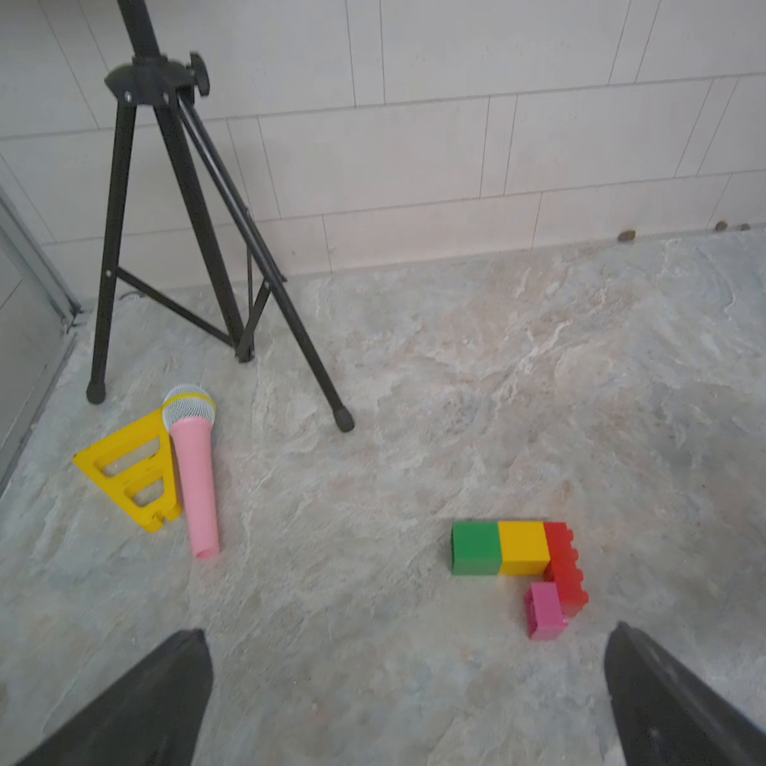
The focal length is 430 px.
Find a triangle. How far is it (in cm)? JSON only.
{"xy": [138, 477], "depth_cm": 41.3}
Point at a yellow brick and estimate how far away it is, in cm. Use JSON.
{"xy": [521, 535], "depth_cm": 34.9}
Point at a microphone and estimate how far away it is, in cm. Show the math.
Location: (189, 410)
Opposite edges: (187, 384), (193, 555)
Apparent span = sqrt((193 - 187)^2 + (555 - 384)^2) = 171 px
Real span ≈ 16.1 cm
Depth = focal length * real span / apparent span = 430 * 16.1 / 171 = 40.5 cm
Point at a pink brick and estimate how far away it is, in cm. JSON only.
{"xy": [542, 604], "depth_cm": 31.7}
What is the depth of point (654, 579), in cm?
35.0
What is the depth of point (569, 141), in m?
0.590
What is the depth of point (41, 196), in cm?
53.9
